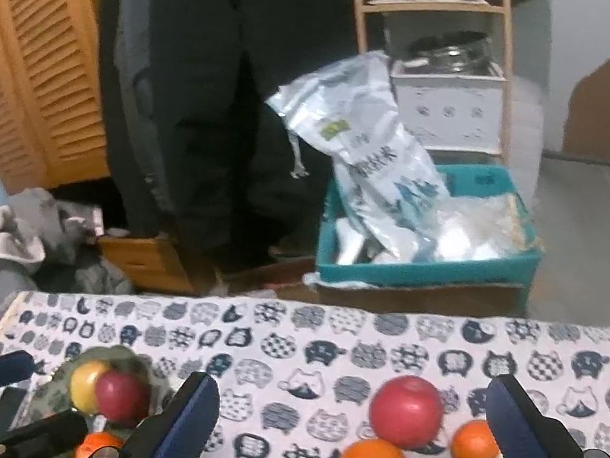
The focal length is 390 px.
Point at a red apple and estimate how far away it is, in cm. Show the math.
Location: (405, 410)
Endpoints: (374, 395), (440, 427)
Apparent size = sqrt((440 - 374)^2 + (427 - 395)^2) = 73 px
True size: about 6.7 cm
Distance from the camera = focal length * true size / apparent size = 390 * 6.7 / 73 = 35.8 cm
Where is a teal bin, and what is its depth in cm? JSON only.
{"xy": [464, 179], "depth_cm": 72.9}
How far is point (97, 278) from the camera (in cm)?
94.6
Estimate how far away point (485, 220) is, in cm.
57.6
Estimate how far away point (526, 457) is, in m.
0.082
